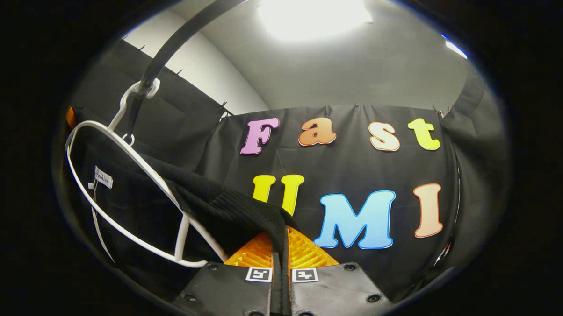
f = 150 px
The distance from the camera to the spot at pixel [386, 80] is 169.2 cm.
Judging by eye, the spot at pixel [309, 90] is 249.0 cm from the camera.
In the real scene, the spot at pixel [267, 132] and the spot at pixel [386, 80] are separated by 231.8 cm, point to point.
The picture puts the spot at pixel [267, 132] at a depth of 103.4 cm.
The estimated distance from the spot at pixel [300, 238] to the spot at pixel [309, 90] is 285.4 cm.
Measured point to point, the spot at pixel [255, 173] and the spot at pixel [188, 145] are 65.5 cm apart.
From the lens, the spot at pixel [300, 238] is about 10.5 cm away.
